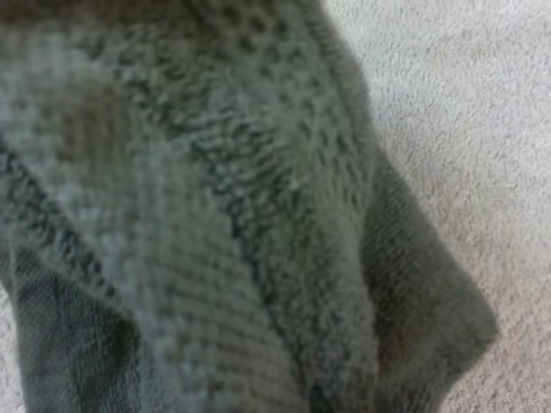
pixel column 500, row 192 range from camera = 22.2 centimeters
range to pixel column 411, row 163 = 22.0 centimeters
estimated depth of pixel column 461, row 88 = 21.6 centimeters
d(pixel column 505, row 52, pixel column 461, row 88) = 2.2 centimeters
pixel column 464, row 197 depth estimate = 22.2 centimeters
pixel column 500, row 192 / pixel column 411, row 163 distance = 3.9 centimeters
camera-to-pixel column 486, row 15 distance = 21.3 centimeters
distance from camera to pixel column 534, row 248 = 22.6 centimeters
